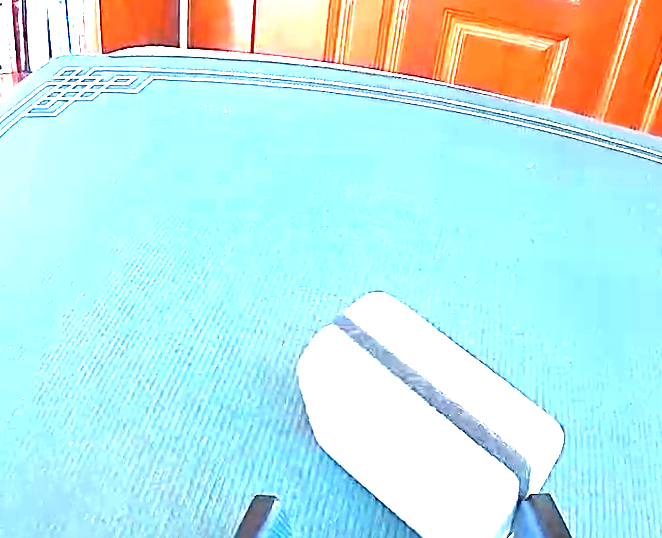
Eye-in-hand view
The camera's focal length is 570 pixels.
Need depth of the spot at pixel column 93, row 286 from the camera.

roughly 20.7 centimeters

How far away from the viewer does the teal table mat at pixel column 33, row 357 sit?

roughly 18.0 centimeters

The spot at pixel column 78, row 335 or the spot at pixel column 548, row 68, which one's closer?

the spot at pixel column 78, row 335

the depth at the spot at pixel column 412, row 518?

roughly 13.2 centimeters

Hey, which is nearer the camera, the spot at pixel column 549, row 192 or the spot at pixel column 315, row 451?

the spot at pixel column 315, row 451

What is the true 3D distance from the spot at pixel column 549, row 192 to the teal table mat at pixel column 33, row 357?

roughly 24.4 centimeters

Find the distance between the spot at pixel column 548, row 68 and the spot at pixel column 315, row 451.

roughly 79.9 centimeters

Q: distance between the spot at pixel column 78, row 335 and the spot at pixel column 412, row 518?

roughly 13.0 centimeters

